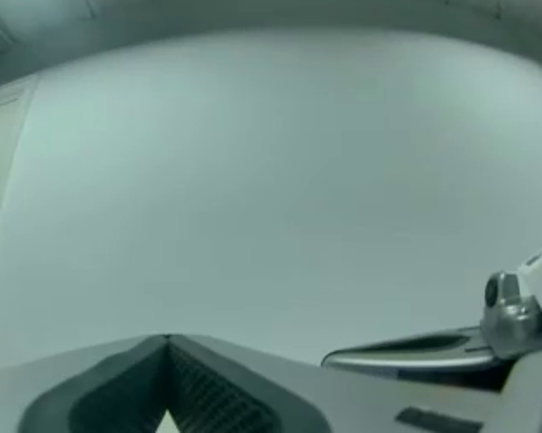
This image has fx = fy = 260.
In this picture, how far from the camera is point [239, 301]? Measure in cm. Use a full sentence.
Point [239, 301] sits 52.8 cm from the camera.
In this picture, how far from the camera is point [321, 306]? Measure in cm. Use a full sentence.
Point [321, 306] sits 55.9 cm from the camera.
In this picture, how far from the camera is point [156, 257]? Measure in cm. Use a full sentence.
Point [156, 257] sits 51.7 cm from the camera.
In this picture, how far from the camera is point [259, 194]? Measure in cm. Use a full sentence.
Point [259, 194] sits 60.0 cm from the camera.
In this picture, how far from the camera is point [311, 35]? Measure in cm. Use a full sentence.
Point [311, 35] sits 78.9 cm from the camera.
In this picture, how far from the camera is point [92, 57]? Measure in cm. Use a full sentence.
Point [92, 57] sits 63.9 cm from the camera.
